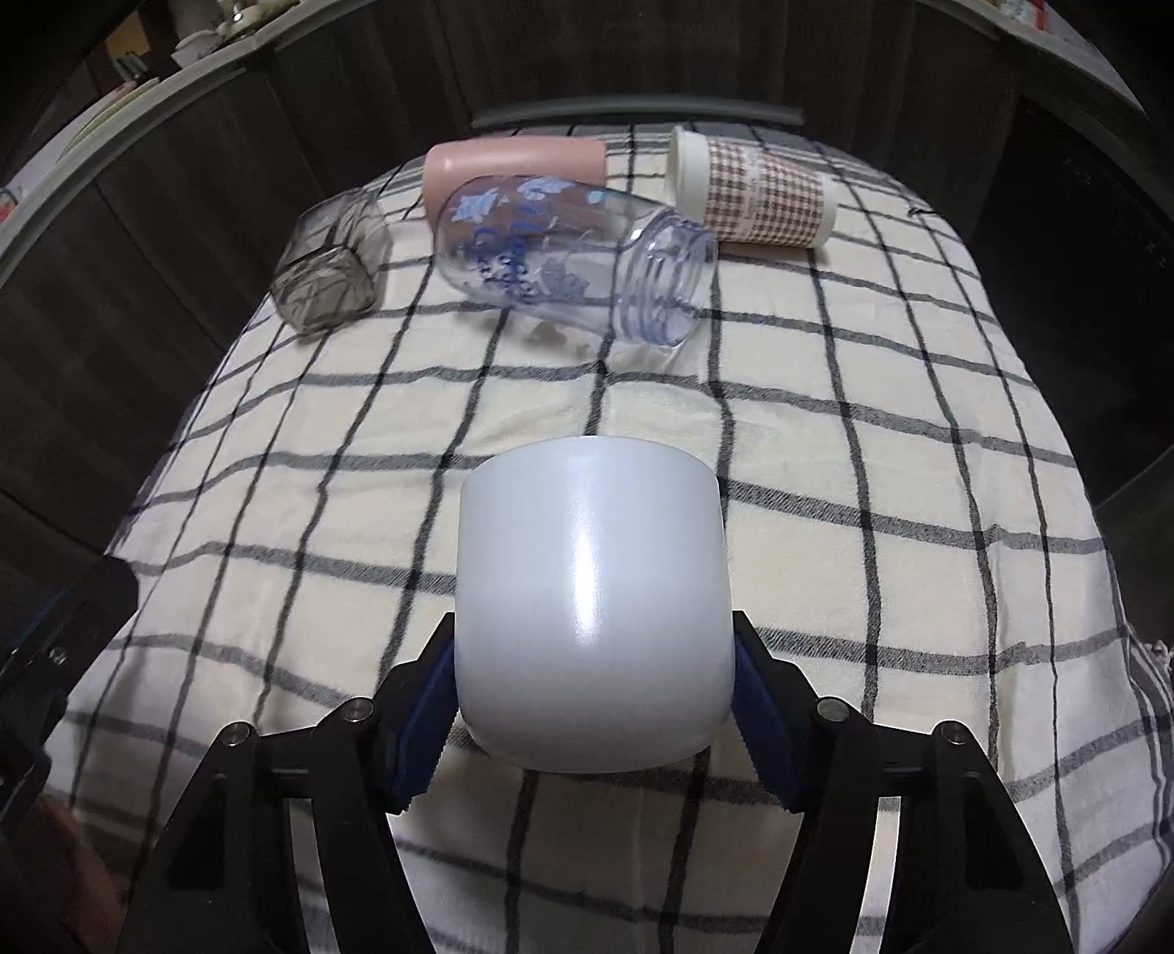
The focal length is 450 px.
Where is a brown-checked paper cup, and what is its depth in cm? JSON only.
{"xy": [731, 187], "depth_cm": 18.5}
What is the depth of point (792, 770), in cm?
6.1
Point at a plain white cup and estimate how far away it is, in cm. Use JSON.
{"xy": [593, 581], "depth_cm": 8.3}
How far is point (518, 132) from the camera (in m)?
0.366
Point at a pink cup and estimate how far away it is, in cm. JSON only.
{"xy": [580, 160], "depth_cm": 20.2}
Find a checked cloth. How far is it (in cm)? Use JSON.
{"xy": [919, 551], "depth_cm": 14.6}
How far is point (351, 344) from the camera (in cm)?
23.0
